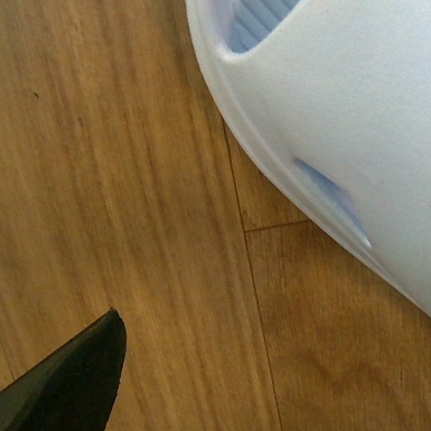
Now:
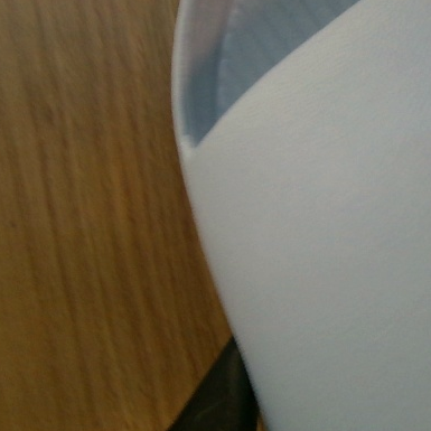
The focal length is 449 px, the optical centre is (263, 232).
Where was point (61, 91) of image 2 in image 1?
out of view
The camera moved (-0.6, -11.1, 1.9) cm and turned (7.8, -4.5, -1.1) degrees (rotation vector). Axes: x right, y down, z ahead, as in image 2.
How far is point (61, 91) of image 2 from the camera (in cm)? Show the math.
Match in image 1: out of view, so can't triangulate
Estimated depth: about 13.4 cm
